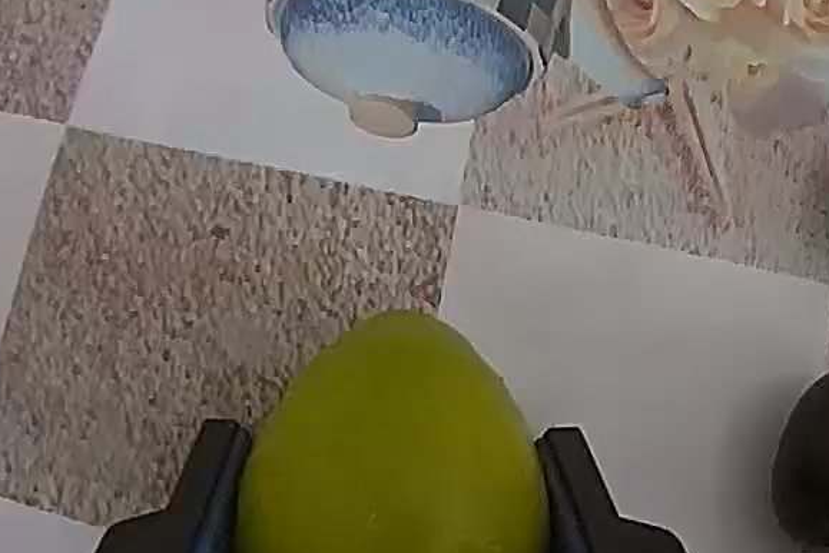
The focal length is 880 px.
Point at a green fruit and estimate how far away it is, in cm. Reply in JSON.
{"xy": [394, 510], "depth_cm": 9.2}
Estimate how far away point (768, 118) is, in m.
0.146
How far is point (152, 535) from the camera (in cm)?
9.0
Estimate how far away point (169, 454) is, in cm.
12.7
